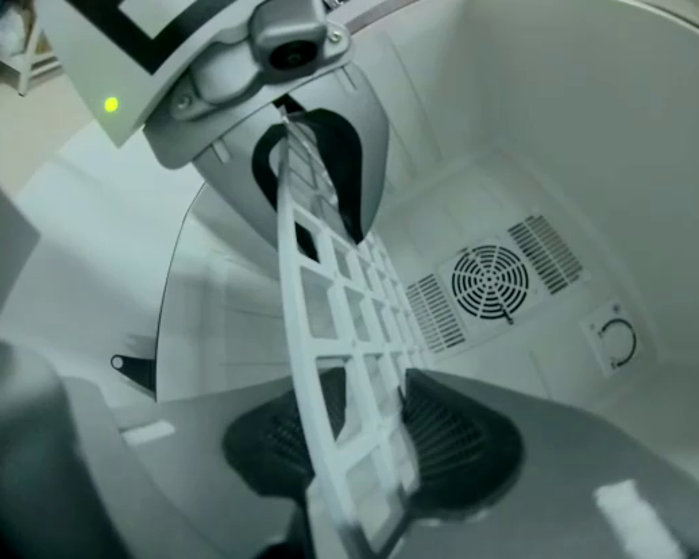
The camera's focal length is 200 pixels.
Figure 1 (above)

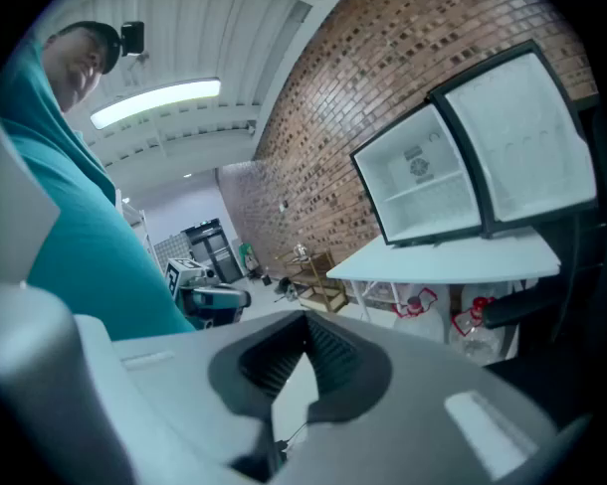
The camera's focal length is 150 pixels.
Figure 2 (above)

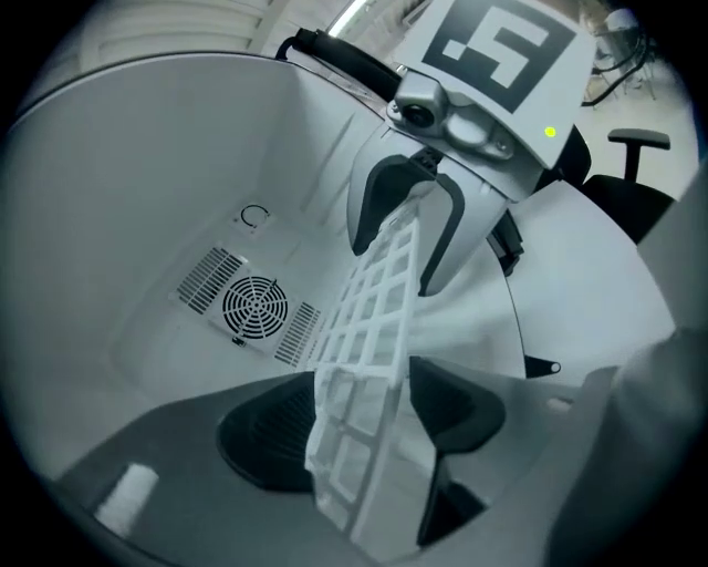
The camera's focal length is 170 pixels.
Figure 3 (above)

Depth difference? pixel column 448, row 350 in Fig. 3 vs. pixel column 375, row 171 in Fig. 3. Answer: 4.2 in
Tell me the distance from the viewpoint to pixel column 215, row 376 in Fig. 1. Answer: 6.8 in
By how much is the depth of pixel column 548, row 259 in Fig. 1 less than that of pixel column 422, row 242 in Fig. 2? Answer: 15.2 in
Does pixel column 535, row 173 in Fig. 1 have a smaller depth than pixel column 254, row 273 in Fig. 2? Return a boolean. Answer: true
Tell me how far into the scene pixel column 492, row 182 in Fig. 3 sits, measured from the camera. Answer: 2.6 in
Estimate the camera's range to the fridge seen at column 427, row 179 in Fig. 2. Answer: 21.0 in
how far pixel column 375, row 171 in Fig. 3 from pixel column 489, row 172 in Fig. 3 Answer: 2.8 in
